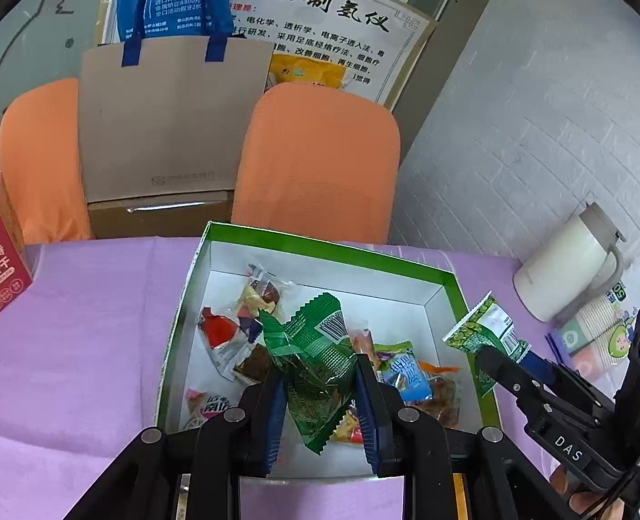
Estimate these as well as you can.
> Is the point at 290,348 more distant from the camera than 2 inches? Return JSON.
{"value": true}
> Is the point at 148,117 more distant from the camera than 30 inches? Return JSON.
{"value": false}
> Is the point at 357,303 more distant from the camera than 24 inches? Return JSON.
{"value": false}
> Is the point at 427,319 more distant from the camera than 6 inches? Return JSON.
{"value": true}
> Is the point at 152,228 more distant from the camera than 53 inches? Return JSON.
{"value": false}
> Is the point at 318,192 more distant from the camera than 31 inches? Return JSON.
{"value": false}
